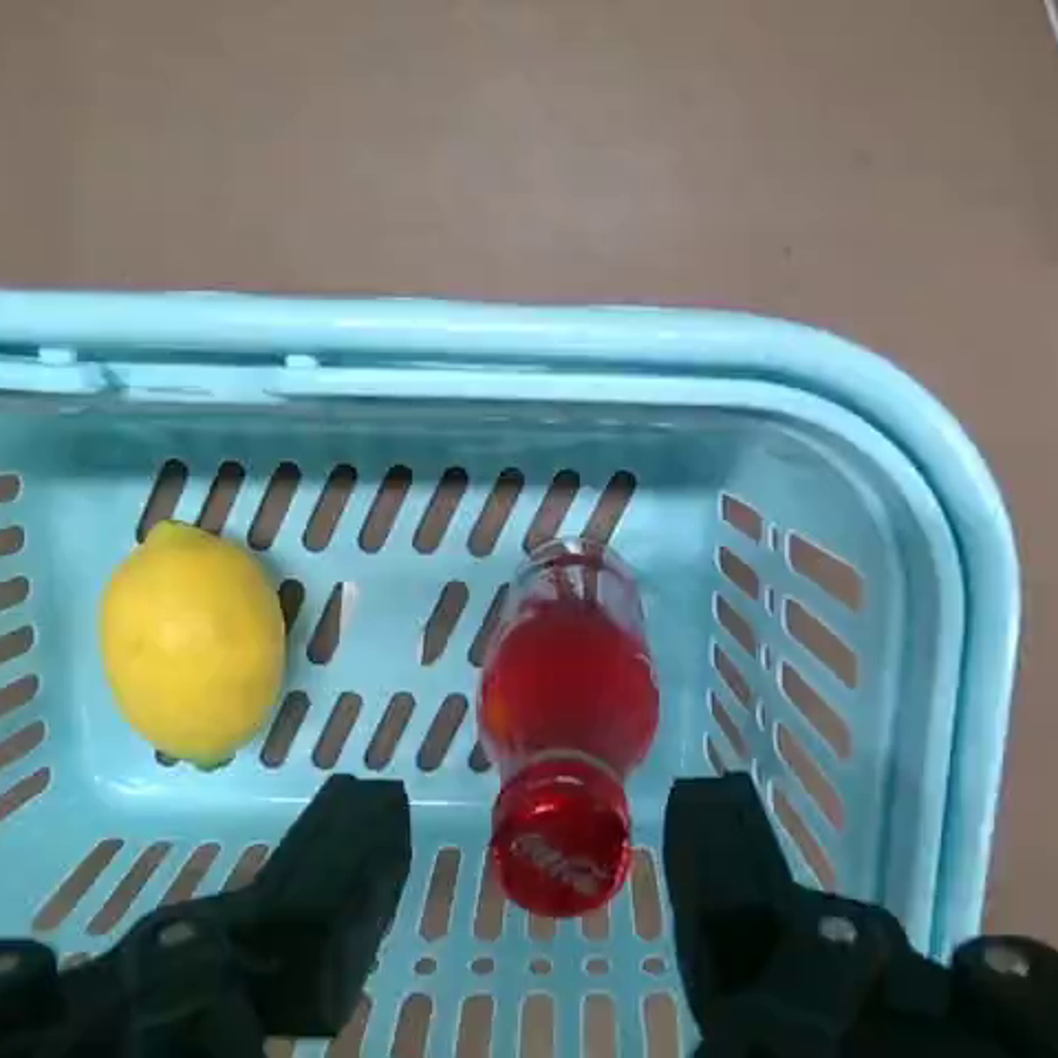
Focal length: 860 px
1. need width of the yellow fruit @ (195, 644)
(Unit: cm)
about 7.5cm
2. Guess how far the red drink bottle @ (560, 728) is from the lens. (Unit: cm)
about 20.2cm
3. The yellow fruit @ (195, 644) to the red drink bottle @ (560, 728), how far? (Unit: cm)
about 15.2cm
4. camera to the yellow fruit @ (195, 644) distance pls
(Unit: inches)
about 11.3in
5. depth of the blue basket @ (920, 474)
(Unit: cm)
about 16.2cm
